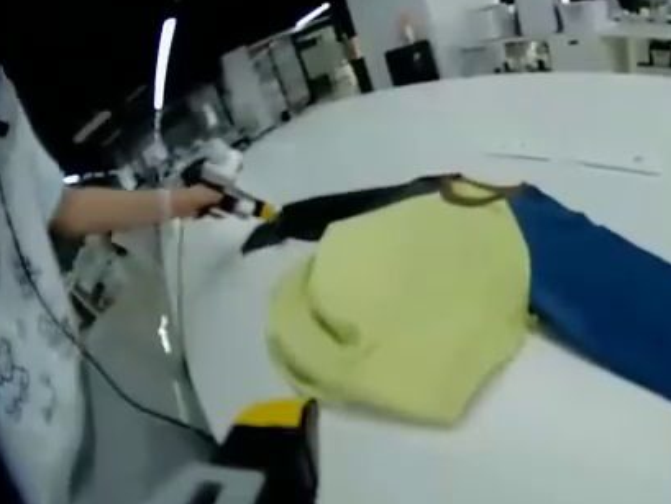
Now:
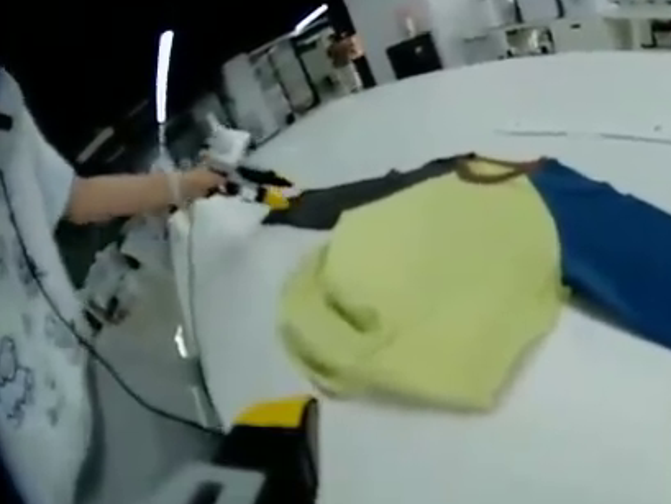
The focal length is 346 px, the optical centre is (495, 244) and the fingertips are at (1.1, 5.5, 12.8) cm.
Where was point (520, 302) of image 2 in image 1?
[490, 327]
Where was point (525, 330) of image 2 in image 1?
[493, 354]
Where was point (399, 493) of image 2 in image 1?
[373, 497]
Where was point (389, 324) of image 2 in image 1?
[368, 339]
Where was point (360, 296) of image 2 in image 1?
[342, 310]
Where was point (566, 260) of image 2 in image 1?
[535, 288]
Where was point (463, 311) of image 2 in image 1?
[437, 331]
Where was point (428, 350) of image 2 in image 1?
[402, 368]
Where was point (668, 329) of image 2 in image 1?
[628, 361]
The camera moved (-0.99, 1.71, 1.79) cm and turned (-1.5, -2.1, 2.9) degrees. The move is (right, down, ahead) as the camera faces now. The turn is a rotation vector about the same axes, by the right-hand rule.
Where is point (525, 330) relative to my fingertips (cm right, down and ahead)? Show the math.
Match in image 1: (493, 354)
Lens distortion: too large to triangulate
Depth by eye ≈ 24.9 cm
Right of the camera = (x − centre x) × depth ÷ focal length = (525 − 495) × 24.9 ÷ 346 = 2.2 cm
Down from the camera = (y − centre y) × depth ÷ focal length = (330 − 244) × 24.9 ÷ 346 = 6.2 cm
From the fingertips = (right, down, depth) − fingertips = (2.2, 6.2, 24.9) − (1.1, 5.5, 12.8) = (1.1, 0.7, 12.1) cm
Between the fingers? no
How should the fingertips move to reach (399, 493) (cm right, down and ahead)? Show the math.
Match in image 1: (373, 497)
Lens distortion: too large to triangulate
Depth by eye ≈ 17.9 cm
Right of the camera ≈ -6.3 cm
Down from the camera ≈ 16.4 cm
From the fingertips = (right, down, depth) − fingertips = (-6.3, 16.4, 17.9) − (1.1, 5.5, 12.8) = (-7.4, 10.9, 5.1) cm
Between the fingers? no
